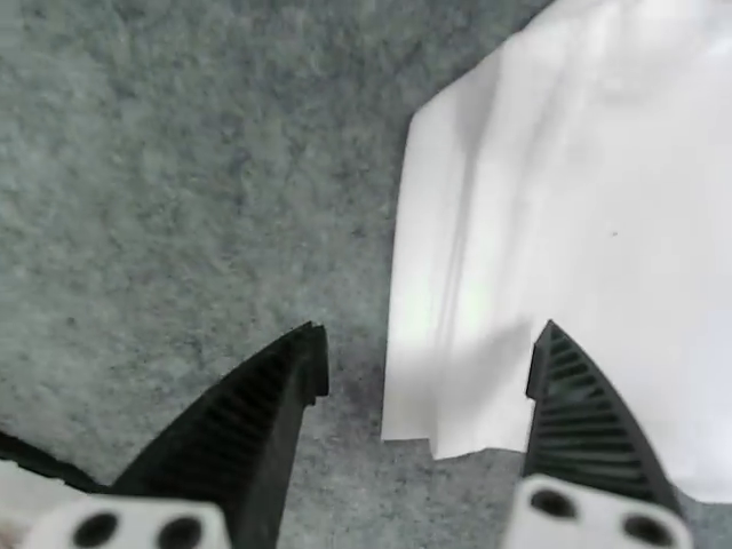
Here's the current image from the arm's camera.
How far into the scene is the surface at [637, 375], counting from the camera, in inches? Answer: 5.5 inches
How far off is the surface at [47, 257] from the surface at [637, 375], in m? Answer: 0.155 meters
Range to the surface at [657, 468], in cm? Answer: 8.1 centimeters
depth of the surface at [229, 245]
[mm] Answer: 127 millimeters
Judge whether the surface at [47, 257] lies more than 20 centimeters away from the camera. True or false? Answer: false
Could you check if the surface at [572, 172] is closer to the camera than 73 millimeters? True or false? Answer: false
